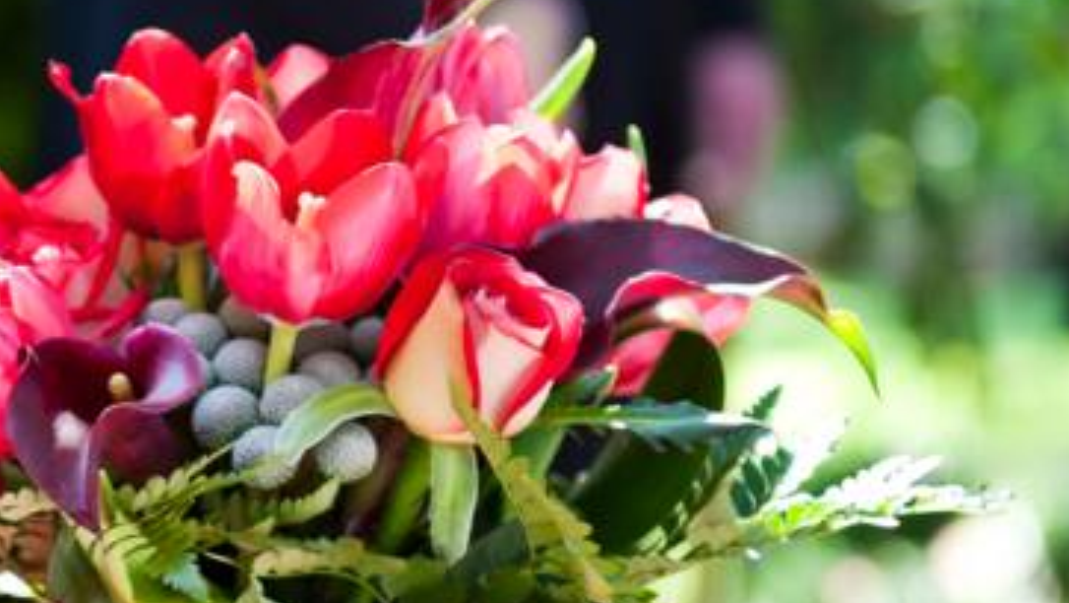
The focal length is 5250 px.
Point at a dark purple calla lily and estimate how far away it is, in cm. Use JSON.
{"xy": [671, 273], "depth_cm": 138.9}
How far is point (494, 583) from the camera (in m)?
1.40
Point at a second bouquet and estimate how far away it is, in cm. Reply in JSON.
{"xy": [335, 477], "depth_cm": 136.7}
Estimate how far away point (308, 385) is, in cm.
137.9
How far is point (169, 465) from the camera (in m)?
1.38
